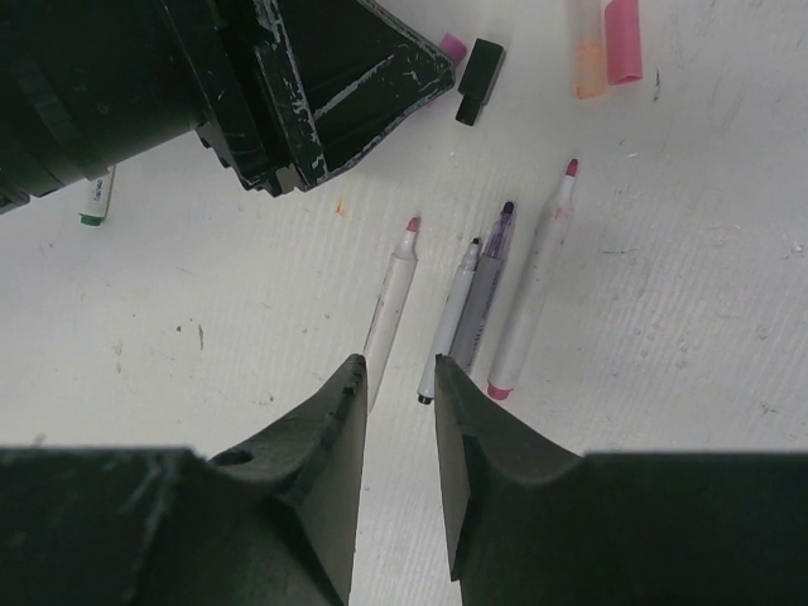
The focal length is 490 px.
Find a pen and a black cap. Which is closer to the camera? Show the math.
Pen: at (458, 293), depth ≈ 23.1 cm
Black cap: at (484, 66), depth ≈ 20.5 cm
Depths: 20.5 < 23.1
Closer to the camera: black cap
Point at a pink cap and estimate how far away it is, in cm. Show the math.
Position in the image: (624, 49)
Endpoints: (606, 43), (638, 41)
Apparent size = sqrt((638 - 606)^2 + (43 - 41)^2) = 32 px
Physical size ≈ 1.2 cm
Depth = focal length * physical size / apparent size = 490 * 1.2 / 32 = 18.4 cm
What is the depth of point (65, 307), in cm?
32.2
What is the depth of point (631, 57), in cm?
18.9
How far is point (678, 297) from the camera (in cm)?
20.8
